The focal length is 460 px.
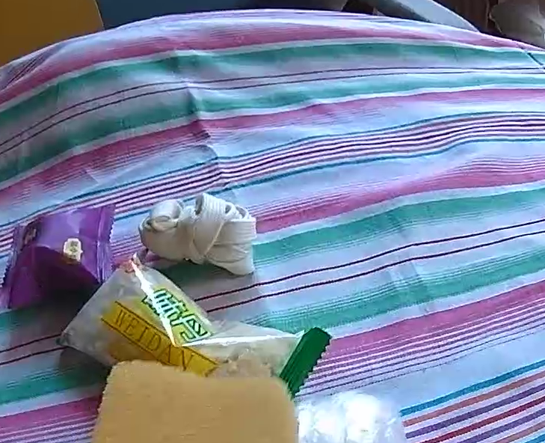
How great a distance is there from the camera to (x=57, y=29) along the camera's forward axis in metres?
0.699

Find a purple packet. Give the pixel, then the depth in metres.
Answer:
(58, 265), 0.202 metres

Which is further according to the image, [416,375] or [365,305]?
[365,305]

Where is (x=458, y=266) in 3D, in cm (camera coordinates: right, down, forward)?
(9.1, 1.7, 21.3)

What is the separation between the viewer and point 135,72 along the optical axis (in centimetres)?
31.2

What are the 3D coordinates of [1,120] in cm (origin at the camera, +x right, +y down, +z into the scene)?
(-19.8, -8.9, 30.1)

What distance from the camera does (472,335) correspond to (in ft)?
0.605

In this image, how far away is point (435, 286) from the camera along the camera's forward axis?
0.672 ft

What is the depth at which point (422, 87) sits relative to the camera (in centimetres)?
33.6

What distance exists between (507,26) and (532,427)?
0.865 m

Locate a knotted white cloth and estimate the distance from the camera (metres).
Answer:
[200, 235], 0.203 metres

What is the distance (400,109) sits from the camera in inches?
12.28

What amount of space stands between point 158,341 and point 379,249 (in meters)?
0.117

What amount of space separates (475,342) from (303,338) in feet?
0.262

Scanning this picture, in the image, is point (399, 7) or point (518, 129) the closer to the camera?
point (518, 129)

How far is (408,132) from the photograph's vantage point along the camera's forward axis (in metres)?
0.293

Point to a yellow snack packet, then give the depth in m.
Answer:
(163, 321), 0.170 m

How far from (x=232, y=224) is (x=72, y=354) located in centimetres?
9.5

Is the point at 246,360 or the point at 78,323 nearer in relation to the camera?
the point at 246,360

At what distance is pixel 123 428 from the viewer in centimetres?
9.9
